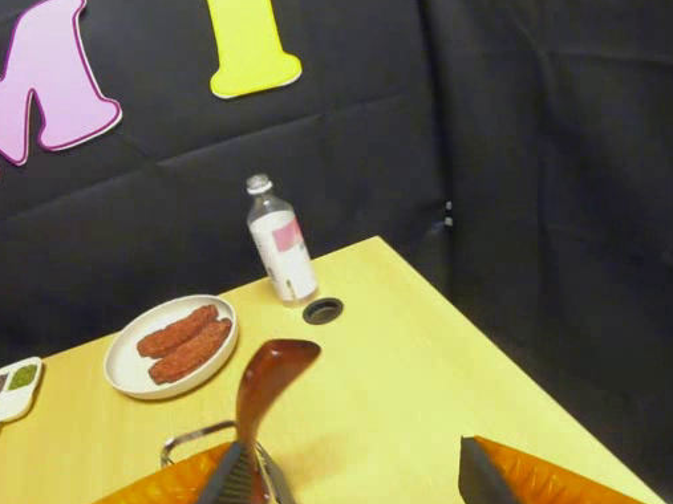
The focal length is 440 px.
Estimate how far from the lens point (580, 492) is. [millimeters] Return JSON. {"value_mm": 84}
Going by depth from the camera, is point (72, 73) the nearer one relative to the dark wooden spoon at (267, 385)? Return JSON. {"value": false}
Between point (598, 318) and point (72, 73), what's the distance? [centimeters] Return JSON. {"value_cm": 109.9}
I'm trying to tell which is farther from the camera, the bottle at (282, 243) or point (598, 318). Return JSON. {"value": "point (598, 318)"}
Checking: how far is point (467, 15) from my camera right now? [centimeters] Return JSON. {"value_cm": 70.2}
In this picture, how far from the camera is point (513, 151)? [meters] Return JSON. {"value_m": 0.770}
